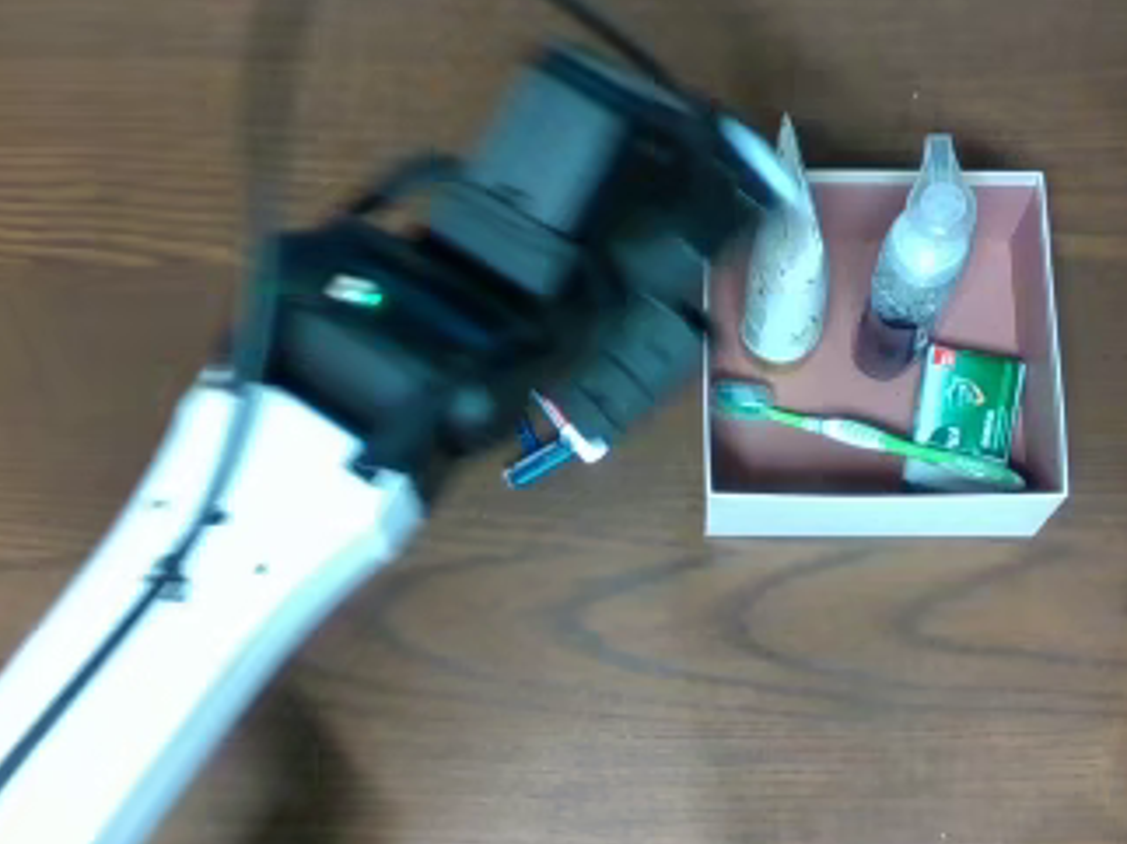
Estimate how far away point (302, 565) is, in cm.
44.0
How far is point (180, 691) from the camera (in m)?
0.422
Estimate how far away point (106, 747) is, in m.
0.413
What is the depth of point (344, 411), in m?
0.447
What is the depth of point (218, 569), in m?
0.431
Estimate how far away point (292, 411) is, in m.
0.447
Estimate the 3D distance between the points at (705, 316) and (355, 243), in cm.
20.4
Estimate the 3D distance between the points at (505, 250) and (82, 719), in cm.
18.7
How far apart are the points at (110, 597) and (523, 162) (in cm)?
17.8
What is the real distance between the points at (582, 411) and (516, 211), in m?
0.150
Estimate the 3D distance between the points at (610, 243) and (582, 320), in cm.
4.2
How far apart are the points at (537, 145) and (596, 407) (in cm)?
16.1
